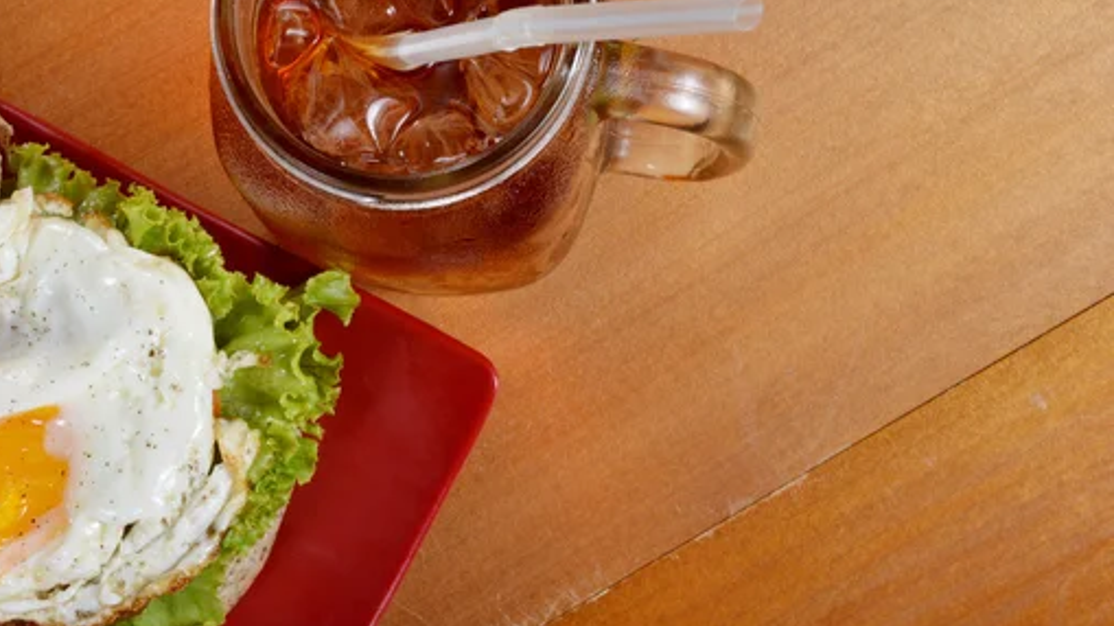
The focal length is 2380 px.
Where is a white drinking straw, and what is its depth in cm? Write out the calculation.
Position in the image: (567, 29)
Edges: (357, 47), (760, 7)
Apparent size = √((760 − 357)² + (47 − 7)²) = 405 px
Real size ≈ 7.8 cm
Distance from the camera = focal length × real size / apparent size = 2380 × 7.8 / 405 = 45.8 cm
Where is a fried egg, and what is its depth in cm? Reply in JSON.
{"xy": [53, 436], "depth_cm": 51.6}
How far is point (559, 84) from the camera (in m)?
0.459
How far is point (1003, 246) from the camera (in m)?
0.593
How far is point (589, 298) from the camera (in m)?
0.587
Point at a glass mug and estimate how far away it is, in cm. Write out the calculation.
Position in the image: (521, 167)
Edges: (215, 22), (732, 171)
Apparent size = √((732 − 215)² + (171 − 22)²) = 538 px
Real size ≈ 10.9 cm
Distance from the camera = focal length × real size / apparent size = 2380 × 10.9 / 538 = 48.2 cm
